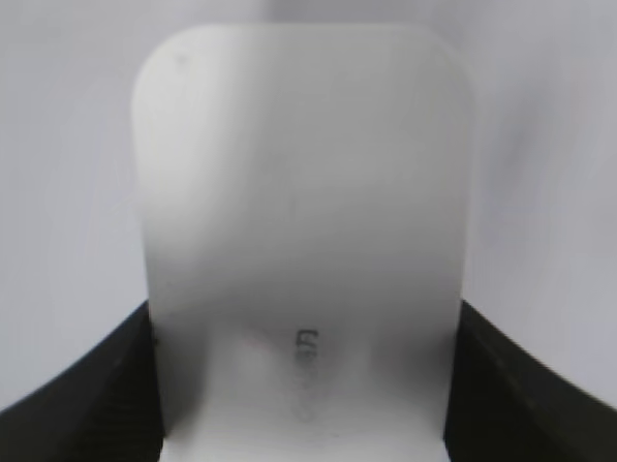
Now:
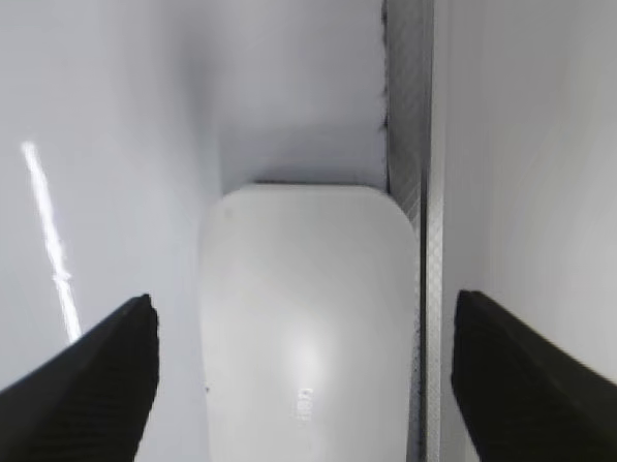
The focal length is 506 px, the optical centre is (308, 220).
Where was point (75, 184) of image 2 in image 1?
[503, 269]
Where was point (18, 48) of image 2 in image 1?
[517, 168]
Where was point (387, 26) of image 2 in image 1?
out of view
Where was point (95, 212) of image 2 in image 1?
[507, 293]
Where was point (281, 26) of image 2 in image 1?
out of view
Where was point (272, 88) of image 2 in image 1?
out of view
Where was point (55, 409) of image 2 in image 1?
on the gripper
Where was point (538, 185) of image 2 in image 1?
out of view
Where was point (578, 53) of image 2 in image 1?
out of view
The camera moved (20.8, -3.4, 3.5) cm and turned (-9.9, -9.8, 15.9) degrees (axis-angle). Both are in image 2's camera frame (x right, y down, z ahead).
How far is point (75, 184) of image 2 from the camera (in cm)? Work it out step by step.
Same point in image 1: (503, 269)
Lens distortion: small
Corrected for the turn = (503, 269) rotated by (9.9, 9.8, -15.9) degrees = (606, 109)
Disparity in x = 606 - 75 = 531 px
Pixels from centre = 606 - 308 = 298 px
Depth = (focal length × move right - pixels from centre × move ahead) / disparity = (506 × 20.8 - 298 × 3.5) / 531 = (10524.8 - 1043) / 531 = 9481.8 / 531 = 17.9 cm
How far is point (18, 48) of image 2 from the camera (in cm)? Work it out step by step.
Same point in image 1: (517, 168)
Lens distortion: small
Corrected for the turn = (517, 168) rotated by (9.9, 9.8, -15.9) degrees = (600, -8)
Disparity in x = 600 - 18 = 582 px
Pixels from centre = 600 - 308 = 292 px
Depth = (focal length × move right - pixels from centre × move ahead) / disparity = (506 × 20.8 - 292 × 3.5) / 582 = (10524.8 - 1022) / 582 = 9502.8 / 582 = 16.3 cm
